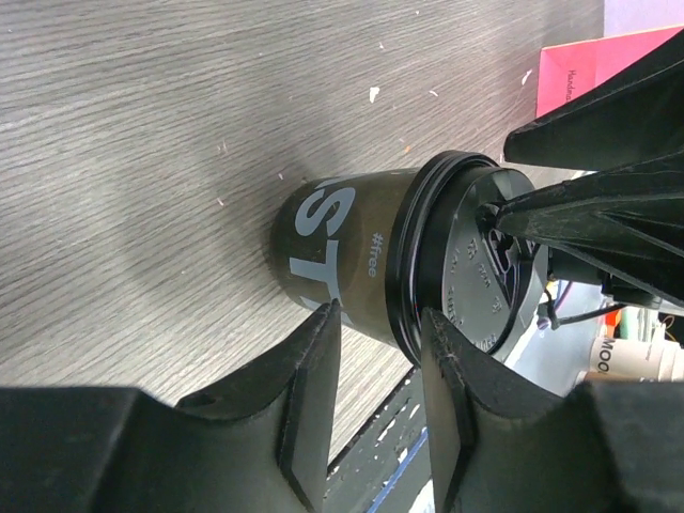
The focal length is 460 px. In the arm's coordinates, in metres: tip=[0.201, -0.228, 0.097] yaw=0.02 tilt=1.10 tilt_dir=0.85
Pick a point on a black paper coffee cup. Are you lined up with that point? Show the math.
Black paper coffee cup: pixel (385, 245)
Going straight down, the gripper lands at: (221, 281)
Offset right in the picture ≈ 0.016 m
Offset up in the picture ≈ 0.021 m
Picture right, in the arm's axes = (cos(yaw), sin(yaw)) = (cos(0.02), sin(0.02)) = (1.000, 0.020)
Picture up, in the arm's axes = (-sin(yaw), cos(yaw)) = (-0.020, 1.000)
Move = offset right × picture right + offset up × picture up = 0.016 × (1.000, 0.020) + 0.021 × (-0.020, 1.000) = (0.016, 0.021) m
Target = tip + move = (0.201, -0.228) + (0.016, 0.021) = (0.217, -0.207) m
Distance to move = √(0.016² + 0.021²) = 0.026 m
Lined up (within 0.02 m)? 0.026 ≥ 0.02, so no
